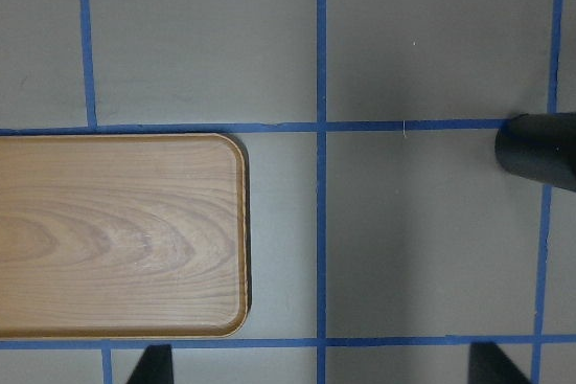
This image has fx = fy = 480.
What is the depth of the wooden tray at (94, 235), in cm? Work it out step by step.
True span ≈ 22.3 cm
Edge pixels: (99, 136), (102, 336)
Span in pixels = √((102 − 99)² + (336 − 136)²) = 200 px
Depth = focal length × true span / span in pixels = 480 × 22.3 / 200 = 53.5 cm
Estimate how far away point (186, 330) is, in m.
0.539
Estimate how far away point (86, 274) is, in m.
0.531
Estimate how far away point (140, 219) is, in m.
0.523
